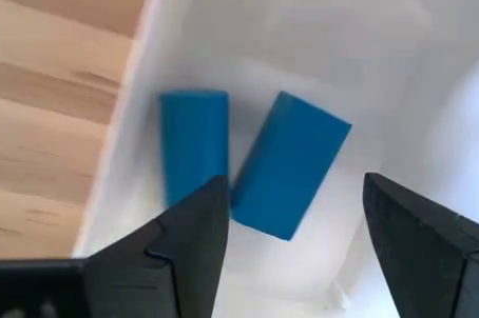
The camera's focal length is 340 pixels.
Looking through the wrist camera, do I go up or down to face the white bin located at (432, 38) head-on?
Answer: Up.
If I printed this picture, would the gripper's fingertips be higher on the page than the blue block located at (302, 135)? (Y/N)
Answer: N.
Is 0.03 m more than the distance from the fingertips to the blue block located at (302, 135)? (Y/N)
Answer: N.
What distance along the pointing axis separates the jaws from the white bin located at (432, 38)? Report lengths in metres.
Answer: 0.088 m.
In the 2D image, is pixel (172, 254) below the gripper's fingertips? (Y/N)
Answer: Y.
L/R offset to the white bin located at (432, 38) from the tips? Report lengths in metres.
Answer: Right 0.075 m.
